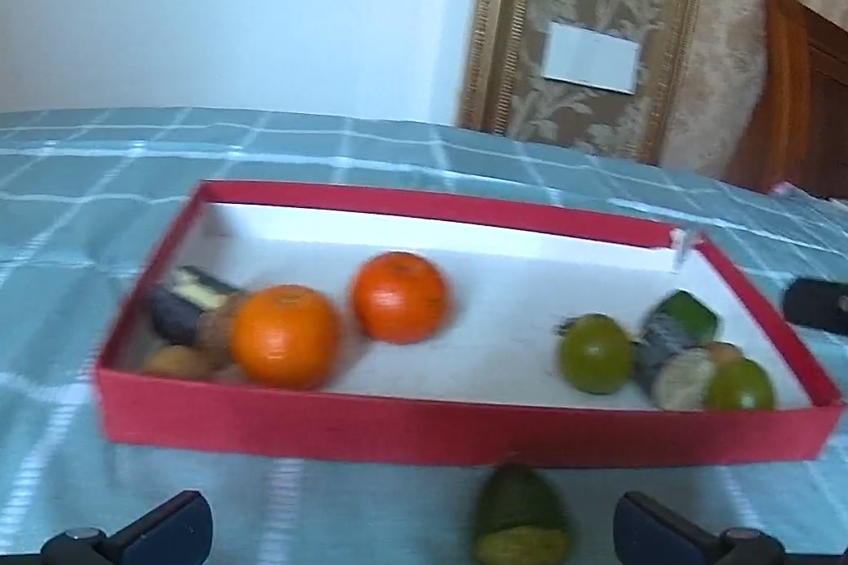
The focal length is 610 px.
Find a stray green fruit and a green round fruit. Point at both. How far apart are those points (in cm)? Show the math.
Stray green fruit: pixel (519, 522), depth ≈ 16.6 cm
Green round fruit: pixel (596, 345), depth ≈ 25.0 cm
Gap across the image ≈ 6.9 cm
Depth gap = 25.0 − 16.6 = 8.4 cm
Distance = √(gap across the image² + depth gap²) = √(6.9² + 8.4²) = 10.9 cm
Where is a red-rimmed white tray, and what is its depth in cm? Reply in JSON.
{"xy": [441, 418], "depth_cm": 19.5}
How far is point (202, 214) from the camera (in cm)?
32.6
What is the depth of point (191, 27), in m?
0.71
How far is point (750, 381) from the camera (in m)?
0.24
